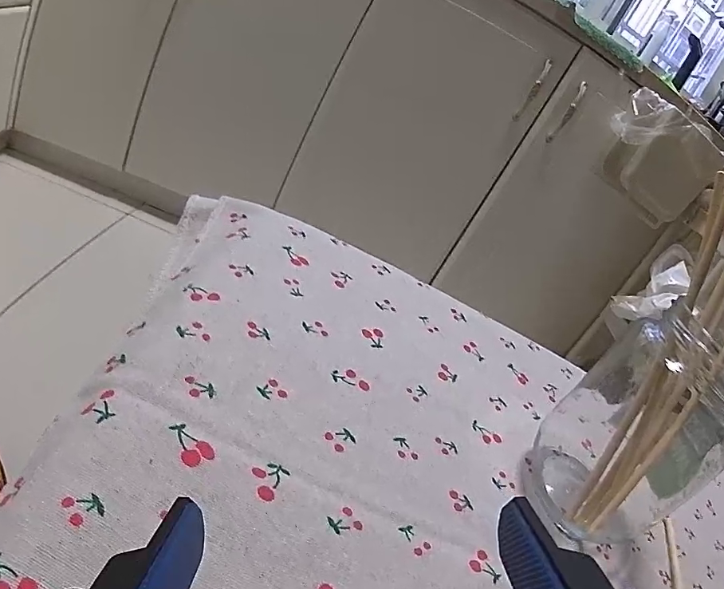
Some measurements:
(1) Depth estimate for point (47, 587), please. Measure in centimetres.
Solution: 9.2 cm
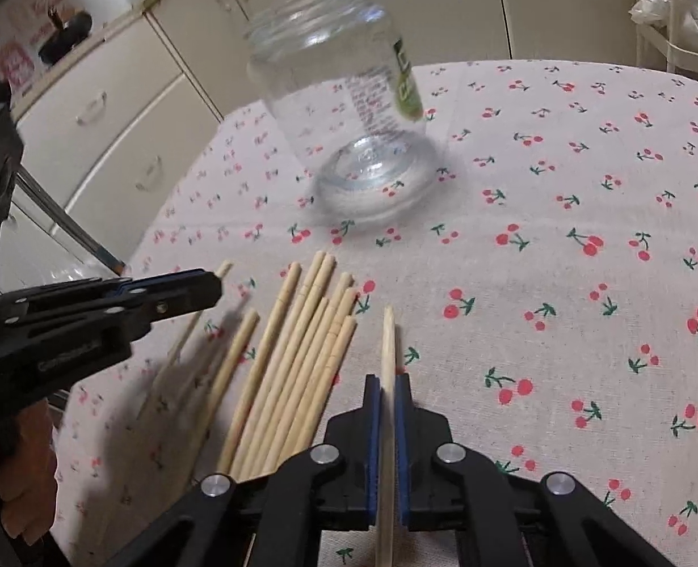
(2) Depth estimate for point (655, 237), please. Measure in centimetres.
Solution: 11.7 cm
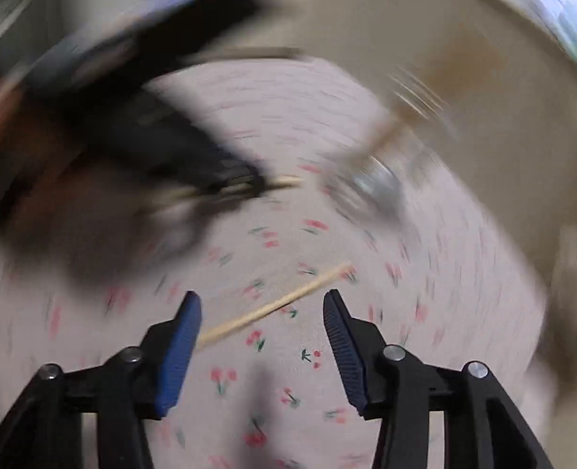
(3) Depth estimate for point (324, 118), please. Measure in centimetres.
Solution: 32.1 cm
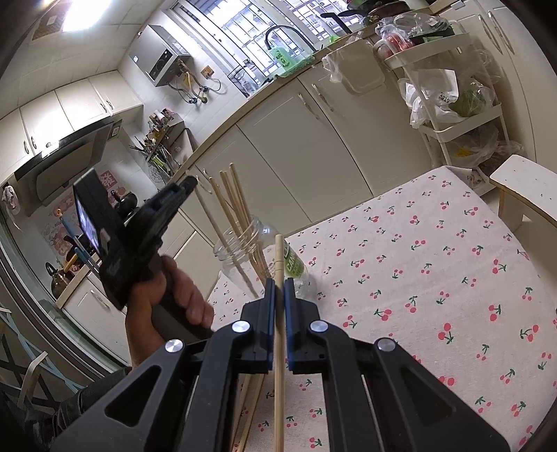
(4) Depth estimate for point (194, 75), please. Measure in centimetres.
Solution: 122.2 cm
